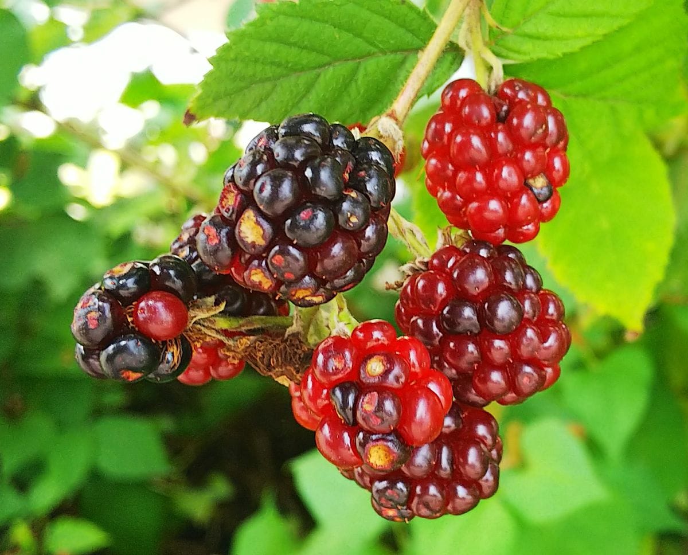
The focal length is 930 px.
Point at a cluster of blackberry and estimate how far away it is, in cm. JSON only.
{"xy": [329, 251], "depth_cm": 8.7}
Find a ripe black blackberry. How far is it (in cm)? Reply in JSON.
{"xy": [302, 210], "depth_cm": 8.7}
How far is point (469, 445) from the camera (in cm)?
9.6
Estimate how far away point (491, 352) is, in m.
0.096
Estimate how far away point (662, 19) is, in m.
0.124
